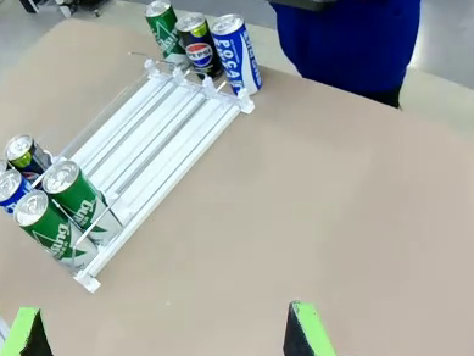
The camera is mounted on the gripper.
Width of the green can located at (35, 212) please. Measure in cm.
4.7
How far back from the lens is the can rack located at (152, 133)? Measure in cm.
72.7
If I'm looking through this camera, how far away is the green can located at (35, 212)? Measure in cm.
51.3
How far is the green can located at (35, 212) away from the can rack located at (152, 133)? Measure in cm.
27.5
